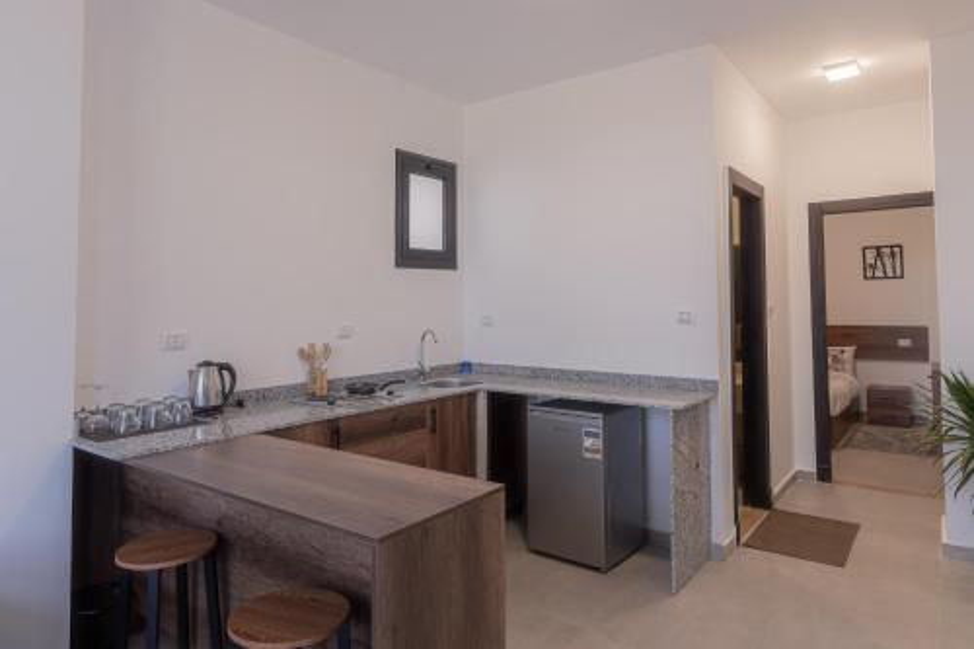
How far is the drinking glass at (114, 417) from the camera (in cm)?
238.9
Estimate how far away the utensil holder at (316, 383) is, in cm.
329.3
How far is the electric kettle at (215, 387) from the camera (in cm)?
274.2
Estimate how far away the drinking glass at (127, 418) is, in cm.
239.6
